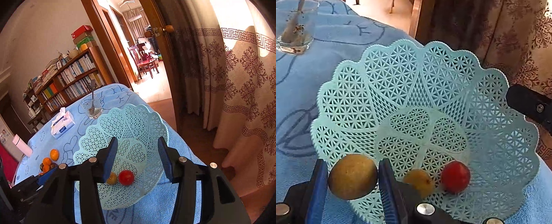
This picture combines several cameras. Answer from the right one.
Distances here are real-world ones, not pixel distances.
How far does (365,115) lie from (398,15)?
8.587 feet

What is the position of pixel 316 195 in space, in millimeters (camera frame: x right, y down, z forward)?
(-38, 35, 84)

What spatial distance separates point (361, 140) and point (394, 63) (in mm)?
99

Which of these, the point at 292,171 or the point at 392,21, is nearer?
the point at 292,171

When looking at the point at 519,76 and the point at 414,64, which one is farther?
the point at 519,76

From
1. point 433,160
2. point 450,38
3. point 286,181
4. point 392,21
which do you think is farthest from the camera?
point 392,21

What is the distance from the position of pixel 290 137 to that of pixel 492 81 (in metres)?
0.230

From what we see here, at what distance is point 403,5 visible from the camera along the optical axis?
2884mm

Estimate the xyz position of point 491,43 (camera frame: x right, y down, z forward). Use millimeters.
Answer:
(310, -255, 832)

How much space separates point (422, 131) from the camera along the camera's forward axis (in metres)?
0.249

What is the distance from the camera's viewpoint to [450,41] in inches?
42.09

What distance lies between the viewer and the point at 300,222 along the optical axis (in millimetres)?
68

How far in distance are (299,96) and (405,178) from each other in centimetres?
15.9

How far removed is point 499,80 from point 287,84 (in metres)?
0.256

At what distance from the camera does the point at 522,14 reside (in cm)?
73.6

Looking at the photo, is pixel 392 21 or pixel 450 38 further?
pixel 392 21

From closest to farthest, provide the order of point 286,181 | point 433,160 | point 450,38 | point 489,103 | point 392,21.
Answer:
point 286,181 < point 433,160 < point 489,103 < point 450,38 < point 392,21

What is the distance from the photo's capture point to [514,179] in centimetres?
19.3

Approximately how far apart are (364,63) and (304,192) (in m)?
0.180

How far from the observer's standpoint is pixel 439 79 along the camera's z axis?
27.9 cm

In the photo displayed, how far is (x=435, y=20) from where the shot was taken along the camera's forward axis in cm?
102.4

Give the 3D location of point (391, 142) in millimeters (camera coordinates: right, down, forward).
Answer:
(-23, 32, 235)

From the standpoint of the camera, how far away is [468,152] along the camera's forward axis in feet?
0.808
